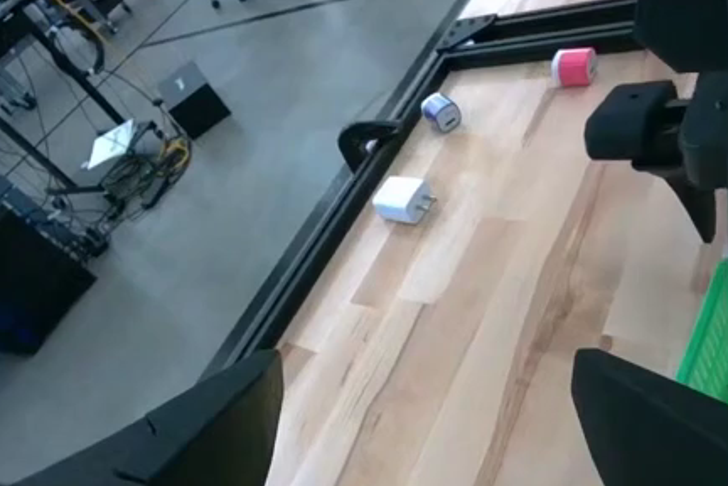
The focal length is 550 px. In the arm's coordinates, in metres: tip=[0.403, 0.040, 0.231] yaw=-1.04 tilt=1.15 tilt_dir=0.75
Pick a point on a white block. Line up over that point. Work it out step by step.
White block: at (403, 198)
Spot straight below the gripper: below the image
Offset right in the image ~ -0.092 m
Offset up in the image ~ 0.343 m
Image right, in the arm's axes = (cos(yaw), sin(yaw)) = (cos(-1.04), sin(-1.04)) = (0.506, -0.862)
Image up, in the arm's axes = (-sin(yaw), cos(yaw)) = (0.862, 0.506)
Move = offset right * image right + offset up * image up = -0.092 * (0.506, -0.862) + 0.343 * (0.862, 0.506) = (0.249, 0.253) m
Target = tip + move = (0.403, 0.040) + (0.249, 0.253) = (0.652, 0.293) m
Distance to move = sqrt(0.249**2 + 0.253**2) = 0.355 m
Lined up to begin with (within 0.02 m)? 0.355 >= 0.02, so no
